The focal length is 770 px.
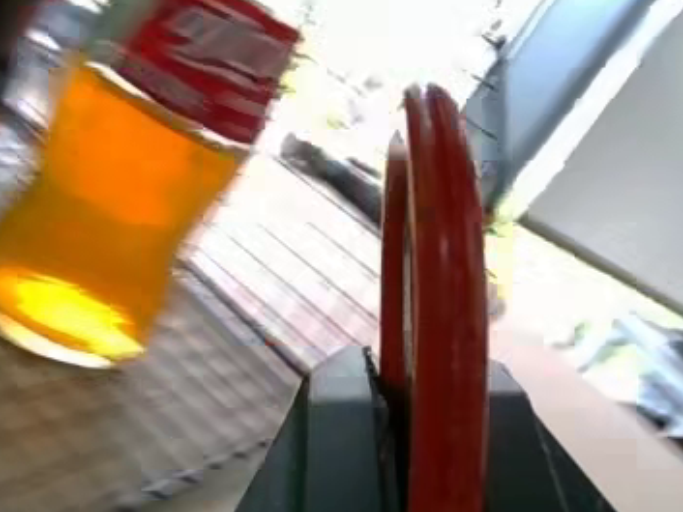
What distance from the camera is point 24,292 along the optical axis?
221mm

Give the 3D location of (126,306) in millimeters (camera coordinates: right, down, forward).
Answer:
(-65, 15, 231)

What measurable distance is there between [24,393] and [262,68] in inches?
4.24

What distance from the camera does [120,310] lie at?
9.06 inches

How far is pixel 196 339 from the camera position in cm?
27.0

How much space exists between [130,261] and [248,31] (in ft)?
0.244

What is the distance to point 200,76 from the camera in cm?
20.9

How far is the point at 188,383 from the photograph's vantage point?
0.245m

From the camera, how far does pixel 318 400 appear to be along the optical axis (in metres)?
0.072

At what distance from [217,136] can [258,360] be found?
9.7cm

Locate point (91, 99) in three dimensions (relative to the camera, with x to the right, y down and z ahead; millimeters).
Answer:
(-70, -44, 215)

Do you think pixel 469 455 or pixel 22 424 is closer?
pixel 469 455

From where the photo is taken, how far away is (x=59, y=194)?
0.725 ft

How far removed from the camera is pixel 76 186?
0.721ft

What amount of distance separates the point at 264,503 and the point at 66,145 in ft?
0.590

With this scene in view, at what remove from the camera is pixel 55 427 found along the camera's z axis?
0.189 meters

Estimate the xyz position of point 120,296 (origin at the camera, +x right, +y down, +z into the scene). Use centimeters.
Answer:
(-6.6, 1.2, 22.9)

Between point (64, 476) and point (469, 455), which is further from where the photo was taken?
point (64, 476)

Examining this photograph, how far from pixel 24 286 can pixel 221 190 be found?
0.064 m

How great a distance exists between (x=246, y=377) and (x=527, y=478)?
0.208 metres

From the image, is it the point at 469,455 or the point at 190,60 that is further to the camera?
the point at 190,60
